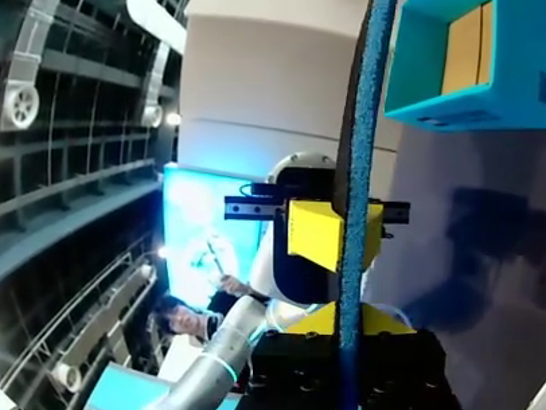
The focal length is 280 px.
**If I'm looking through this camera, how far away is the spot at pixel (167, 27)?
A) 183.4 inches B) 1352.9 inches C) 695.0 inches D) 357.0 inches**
A

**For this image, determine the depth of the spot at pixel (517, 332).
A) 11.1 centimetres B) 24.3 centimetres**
B

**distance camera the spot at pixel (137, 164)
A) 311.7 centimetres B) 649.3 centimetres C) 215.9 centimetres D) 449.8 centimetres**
B

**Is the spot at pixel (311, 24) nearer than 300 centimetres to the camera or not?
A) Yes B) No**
A

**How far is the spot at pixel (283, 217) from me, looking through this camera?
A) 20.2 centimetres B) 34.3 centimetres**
A

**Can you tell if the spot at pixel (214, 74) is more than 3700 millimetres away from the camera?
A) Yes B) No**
B

